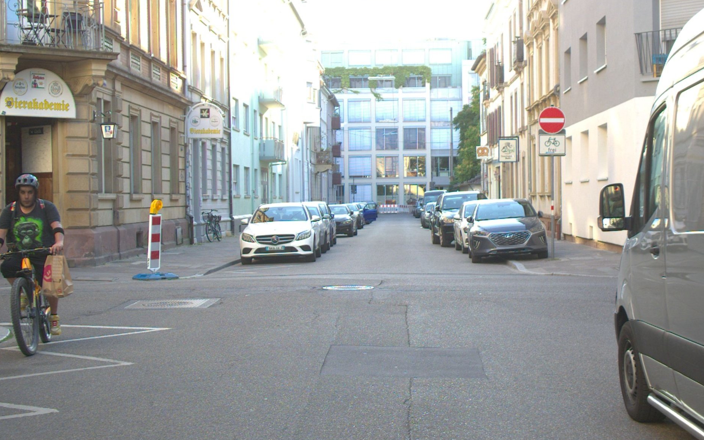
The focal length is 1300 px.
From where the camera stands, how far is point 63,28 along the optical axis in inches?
1086

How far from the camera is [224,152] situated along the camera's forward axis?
47736 millimetres

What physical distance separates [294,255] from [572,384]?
814 inches

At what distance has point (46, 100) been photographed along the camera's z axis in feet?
87.9

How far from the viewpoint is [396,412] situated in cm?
889

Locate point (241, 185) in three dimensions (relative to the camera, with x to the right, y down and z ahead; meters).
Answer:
(-4.40, -1.34, 51.56)

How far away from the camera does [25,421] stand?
8657 mm

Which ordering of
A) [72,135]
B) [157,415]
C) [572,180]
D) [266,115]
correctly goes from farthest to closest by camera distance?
[266,115], [572,180], [72,135], [157,415]

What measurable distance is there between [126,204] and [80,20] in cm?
537

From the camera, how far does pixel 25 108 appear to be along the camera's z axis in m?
26.4

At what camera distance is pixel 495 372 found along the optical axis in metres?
11.1

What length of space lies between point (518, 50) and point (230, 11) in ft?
57.4

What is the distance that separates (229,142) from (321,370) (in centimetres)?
3833

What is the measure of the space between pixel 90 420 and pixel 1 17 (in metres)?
19.1

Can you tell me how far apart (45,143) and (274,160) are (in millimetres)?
35797

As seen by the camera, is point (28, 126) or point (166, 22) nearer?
point (28, 126)

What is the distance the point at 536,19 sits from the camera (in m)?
51.4

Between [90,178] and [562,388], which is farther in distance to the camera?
[90,178]

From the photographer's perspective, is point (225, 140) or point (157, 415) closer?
point (157, 415)

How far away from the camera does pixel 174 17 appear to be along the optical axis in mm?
37465

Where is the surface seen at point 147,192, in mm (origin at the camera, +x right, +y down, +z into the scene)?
(-5360, -717, 33901)

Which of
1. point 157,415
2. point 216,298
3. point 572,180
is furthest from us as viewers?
point 572,180

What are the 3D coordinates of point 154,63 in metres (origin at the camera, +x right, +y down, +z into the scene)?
(-5.27, -4.16, 34.64)
